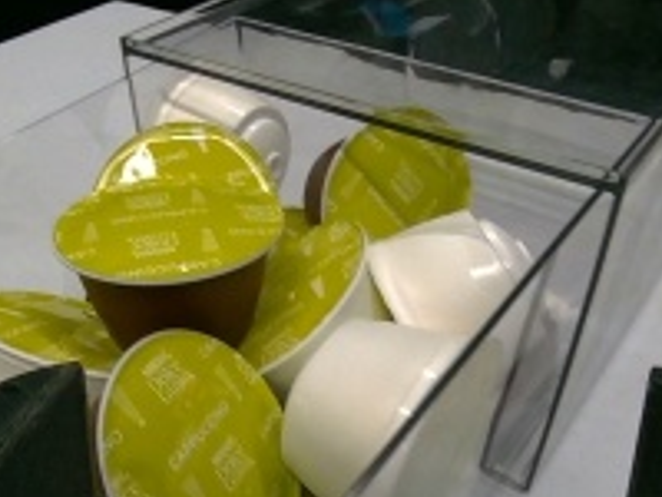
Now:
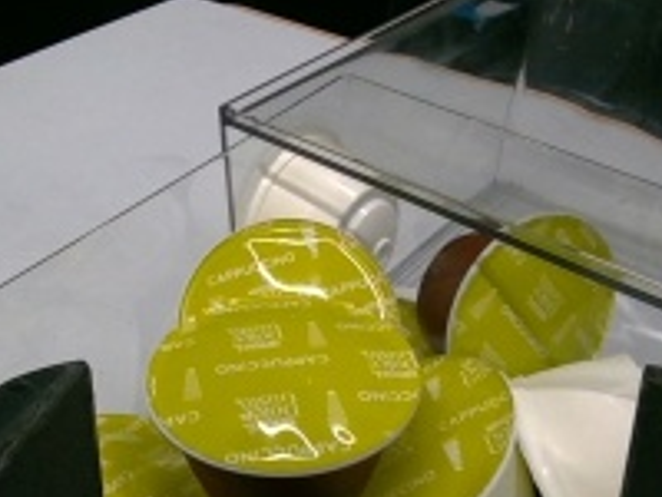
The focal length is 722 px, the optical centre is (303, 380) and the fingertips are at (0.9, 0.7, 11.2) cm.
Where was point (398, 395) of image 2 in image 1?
[263, 231]
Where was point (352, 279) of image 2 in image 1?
[236, 168]
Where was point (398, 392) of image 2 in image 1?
[264, 229]
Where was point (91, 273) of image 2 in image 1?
[10, 176]
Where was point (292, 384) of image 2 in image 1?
[175, 226]
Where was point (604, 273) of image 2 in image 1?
[445, 136]
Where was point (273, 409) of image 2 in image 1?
[157, 242]
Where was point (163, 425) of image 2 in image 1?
[67, 260]
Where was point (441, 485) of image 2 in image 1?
[307, 310]
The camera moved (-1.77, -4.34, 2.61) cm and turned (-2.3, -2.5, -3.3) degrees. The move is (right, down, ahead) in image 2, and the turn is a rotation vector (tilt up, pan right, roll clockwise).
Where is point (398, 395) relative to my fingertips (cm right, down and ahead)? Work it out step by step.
Match in image 1: (263, 231)
Lens distortion: small
With the camera's turn undone = (263, 231) rotated by (2.3, 2.5, 3.3) degrees = (304, 200)
Shift in y = 200 - 395 = -195 px
Pixels from centre = 200 - 380 = -180 px
Depth = (focal length · move down - pixels from centre · move ahead) / shift = (722 · (-4.34) - (-180) · 2.61) / (-195) = (-3133.48 - (-469.8)) / (-195) = -2663.68 / (-195) = 13.7 cm
Right of the camera = (x - centre x) · depth / focal length = (398 - 303) · 13.7 / 722 = 1.8 cm
Down from the camera = (y - centre y) · depth / focal length = (395 - 380) · 13.7 / 722 = 0.3 cm
Offset = (right, down, depth) - fingertips = (1.8, 0.3, 13.7) - (0.9, 0.7, 11.2) = (0.9, -0.4, 2.5) cm
Between the fingers? no
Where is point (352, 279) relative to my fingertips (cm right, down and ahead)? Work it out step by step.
Match in image 1: (236, 168)
Lens distortion: small
With the camera's turn undone = (236, 168) rotated by (2.3, 2.5, 3.3) degrees = (280, 134)
Shift in y = 134 - 279 = -145 px
Pixels from centre = 134 - 380 = -246 px
Depth = (focal length · move down - pixels from centre · move ahead) / shift = (722 · (-4.34) - (-246) · 2.61) / (-145) = (-3133.48 - (-642.06)) / (-145) = -2491.42 / (-145) = 17.2 cm
Right of the camera = (x - centre x) · depth / focal length = (352 - 303) · 17.2 / 722 = 1.2 cm
Down from the camera = (y - centre y) · depth / focal length = (279 - 380) · 17.2 / 722 = -2.4 cm
Offset = (right, down, depth) - fingertips = (1.2, -2.4, 17.2) - (0.9, 0.7, 11.2) = (0.3, -3.1, 6.0) cm
Between the fingers? no
